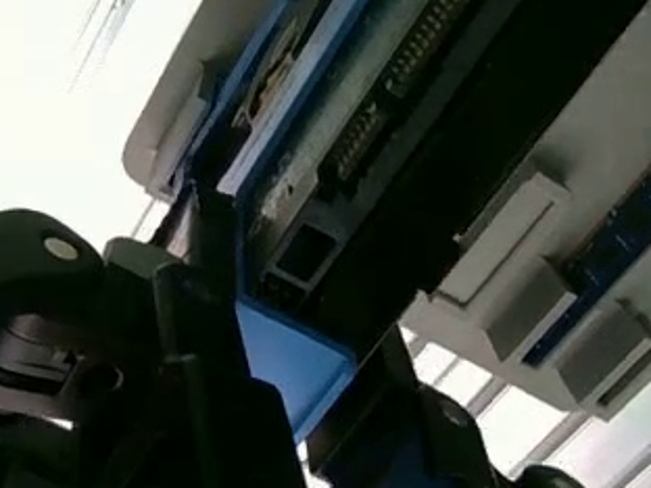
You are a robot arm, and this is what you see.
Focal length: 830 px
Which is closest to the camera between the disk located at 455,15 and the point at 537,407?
disk located at 455,15
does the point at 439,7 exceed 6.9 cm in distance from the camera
yes
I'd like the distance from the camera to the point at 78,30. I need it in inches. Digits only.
10.5
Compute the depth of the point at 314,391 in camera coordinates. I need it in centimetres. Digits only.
12.3
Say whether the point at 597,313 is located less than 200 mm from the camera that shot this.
no
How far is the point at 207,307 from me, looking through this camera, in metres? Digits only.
0.109
